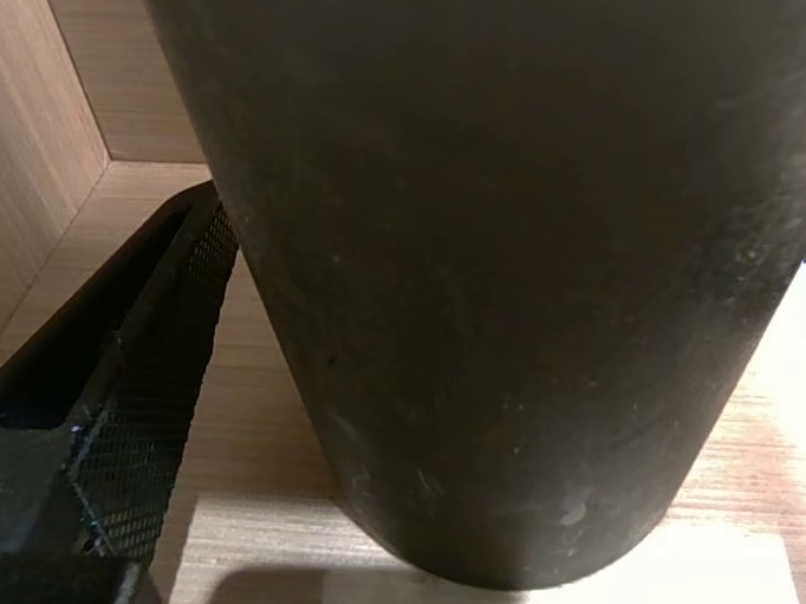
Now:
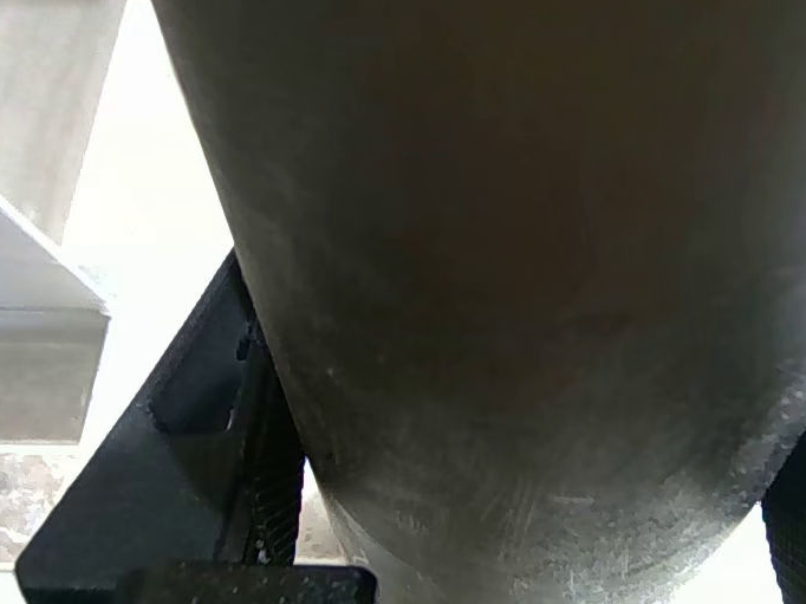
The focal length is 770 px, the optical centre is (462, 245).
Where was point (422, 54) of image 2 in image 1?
moved
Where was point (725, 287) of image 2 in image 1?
on the gripper
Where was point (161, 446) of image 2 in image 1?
on the gripper
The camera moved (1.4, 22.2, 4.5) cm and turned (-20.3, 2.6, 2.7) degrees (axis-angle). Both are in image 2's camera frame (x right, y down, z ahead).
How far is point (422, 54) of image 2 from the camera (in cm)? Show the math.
In image 1: it moved, so can't triangulate
Estimated depth: about 5.9 cm
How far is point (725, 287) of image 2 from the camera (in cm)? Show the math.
In image 1: it moves with the camera, so can't triangulate
Estimated depth: about 7.3 cm
